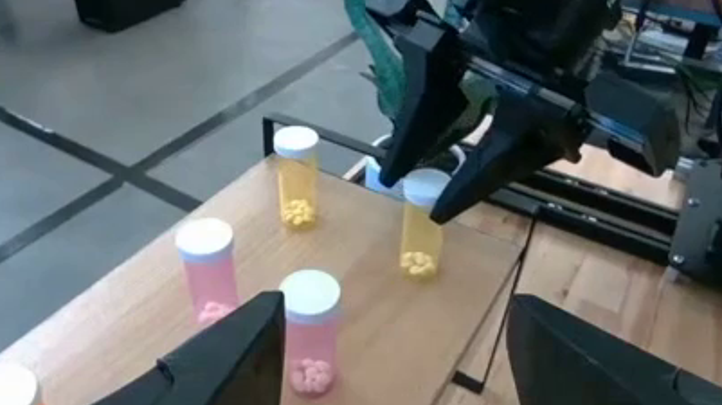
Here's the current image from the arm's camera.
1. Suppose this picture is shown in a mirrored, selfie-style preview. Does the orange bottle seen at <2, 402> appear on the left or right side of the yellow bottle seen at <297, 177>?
right
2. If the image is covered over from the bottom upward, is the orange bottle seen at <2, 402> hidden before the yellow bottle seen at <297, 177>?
yes
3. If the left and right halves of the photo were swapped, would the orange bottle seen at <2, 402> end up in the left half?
no
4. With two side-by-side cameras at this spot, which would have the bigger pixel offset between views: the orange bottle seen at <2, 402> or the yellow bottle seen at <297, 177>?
the orange bottle
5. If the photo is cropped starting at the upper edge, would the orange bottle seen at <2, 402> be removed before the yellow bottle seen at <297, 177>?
no
